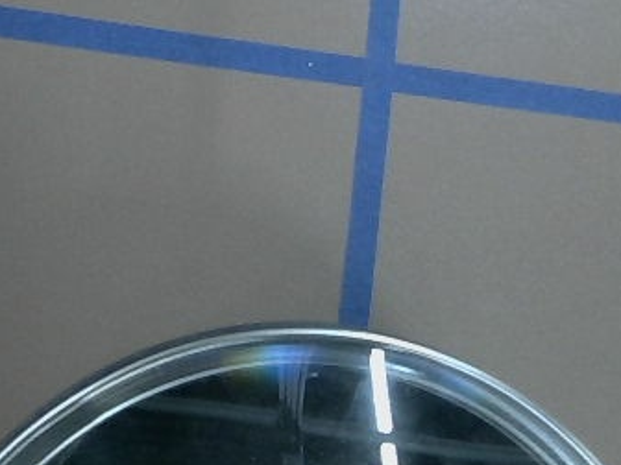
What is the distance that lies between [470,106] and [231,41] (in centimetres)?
8.1

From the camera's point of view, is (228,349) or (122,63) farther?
(122,63)

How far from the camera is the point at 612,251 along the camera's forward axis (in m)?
0.289

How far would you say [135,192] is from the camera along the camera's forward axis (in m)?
0.266

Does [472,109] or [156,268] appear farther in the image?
[472,109]

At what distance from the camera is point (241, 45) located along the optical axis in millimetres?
275

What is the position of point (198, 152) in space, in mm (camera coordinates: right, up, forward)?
(-35, 25, 270)

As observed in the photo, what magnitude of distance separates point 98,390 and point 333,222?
0.319 ft

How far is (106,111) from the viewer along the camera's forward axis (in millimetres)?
267

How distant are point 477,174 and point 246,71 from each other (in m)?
0.082

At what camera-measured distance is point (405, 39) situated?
0.932ft

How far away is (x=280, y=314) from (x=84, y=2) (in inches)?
4.56

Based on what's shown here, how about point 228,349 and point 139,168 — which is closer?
point 228,349

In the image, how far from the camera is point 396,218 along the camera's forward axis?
27.8 cm

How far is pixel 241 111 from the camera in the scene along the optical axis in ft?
0.897

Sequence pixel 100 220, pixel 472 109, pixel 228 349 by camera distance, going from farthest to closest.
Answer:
pixel 472 109, pixel 100 220, pixel 228 349

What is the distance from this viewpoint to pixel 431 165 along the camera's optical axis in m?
0.282

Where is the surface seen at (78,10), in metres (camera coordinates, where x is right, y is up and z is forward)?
(-0.073, 0.070, 0.268)

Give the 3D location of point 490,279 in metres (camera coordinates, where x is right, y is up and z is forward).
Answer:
(0.059, -0.015, 0.281)

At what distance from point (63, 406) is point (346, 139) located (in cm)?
12.4

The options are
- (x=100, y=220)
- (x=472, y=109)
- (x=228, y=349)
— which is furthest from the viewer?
(x=472, y=109)

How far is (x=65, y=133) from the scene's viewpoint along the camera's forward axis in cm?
26.4

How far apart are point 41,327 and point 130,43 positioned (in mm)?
93
